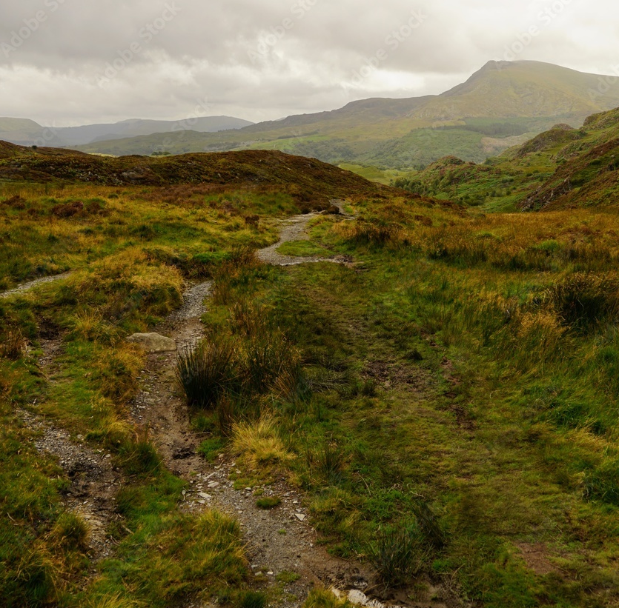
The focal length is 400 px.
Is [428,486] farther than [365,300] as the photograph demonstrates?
No

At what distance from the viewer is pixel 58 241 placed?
17287 millimetres

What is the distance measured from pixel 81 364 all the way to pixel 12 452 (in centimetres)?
317

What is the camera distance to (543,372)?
8002 millimetres

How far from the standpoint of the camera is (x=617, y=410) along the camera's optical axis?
21.4 ft

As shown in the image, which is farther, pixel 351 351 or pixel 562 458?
pixel 351 351

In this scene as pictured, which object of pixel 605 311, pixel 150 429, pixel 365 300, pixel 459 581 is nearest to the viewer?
pixel 459 581

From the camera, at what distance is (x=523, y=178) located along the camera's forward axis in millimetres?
68045

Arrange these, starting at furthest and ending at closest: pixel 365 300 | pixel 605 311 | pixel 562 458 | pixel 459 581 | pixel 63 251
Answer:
pixel 63 251, pixel 365 300, pixel 605 311, pixel 562 458, pixel 459 581

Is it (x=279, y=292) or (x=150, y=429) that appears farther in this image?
(x=279, y=292)

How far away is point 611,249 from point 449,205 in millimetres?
33348

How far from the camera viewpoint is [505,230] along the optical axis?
20.5m

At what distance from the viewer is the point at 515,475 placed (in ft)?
19.6

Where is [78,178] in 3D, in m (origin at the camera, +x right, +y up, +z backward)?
(-22.08, 12.10, -39.07)

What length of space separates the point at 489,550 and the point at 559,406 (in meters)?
3.33

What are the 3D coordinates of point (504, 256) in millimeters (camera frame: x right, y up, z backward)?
(7605, 1861, -14974)

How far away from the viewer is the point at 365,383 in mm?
8643

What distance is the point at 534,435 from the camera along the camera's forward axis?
6657 mm

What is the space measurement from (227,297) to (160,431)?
6.54m

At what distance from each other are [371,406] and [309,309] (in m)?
5.20

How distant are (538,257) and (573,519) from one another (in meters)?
11.5

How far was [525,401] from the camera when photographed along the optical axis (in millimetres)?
7496

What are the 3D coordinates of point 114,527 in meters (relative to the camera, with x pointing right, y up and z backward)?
(-2.52, -2.91, -5.49)
